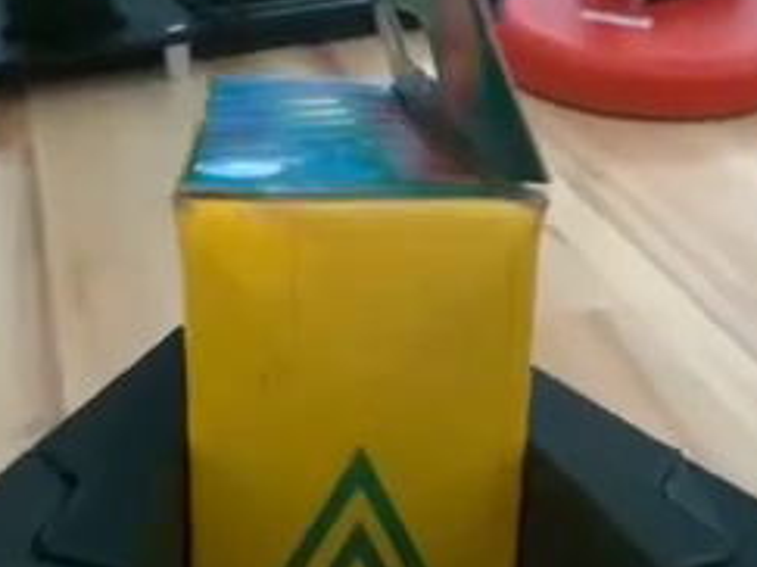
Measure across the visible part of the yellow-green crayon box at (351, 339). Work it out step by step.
Real span: about 2.6 cm
Opposite edges: (188, 339), (528, 339)
Span in the image = 528 - 188 = 340 px
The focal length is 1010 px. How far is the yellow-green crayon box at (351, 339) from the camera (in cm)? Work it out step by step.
Distance = focal length * real span / span in the image = 1010 * 2.6 / 340 = 7.7 cm
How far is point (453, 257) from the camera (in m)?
0.08
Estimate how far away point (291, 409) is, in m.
0.08
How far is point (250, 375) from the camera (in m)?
0.08
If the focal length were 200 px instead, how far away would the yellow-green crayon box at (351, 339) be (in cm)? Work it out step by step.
Distance = focal length * real span / span in the image = 200 * 2.6 / 340 = 1.5 cm
